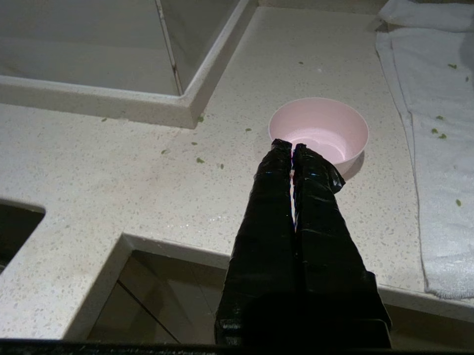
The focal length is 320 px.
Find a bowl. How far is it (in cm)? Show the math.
Position in the image: (317, 122)
Edges: (279, 108), (363, 148)
Span in pixels = sqrt((363 - 279)^2 + (148 - 108)^2) = 93 px
Real span ≈ 12.4 cm
Distance from the camera = focal length * real span / span in pixels = 320 * 12.4 / 93 = 42.7 cm
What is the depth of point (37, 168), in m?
0.41
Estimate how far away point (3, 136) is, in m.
0.44
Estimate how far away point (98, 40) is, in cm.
38.0
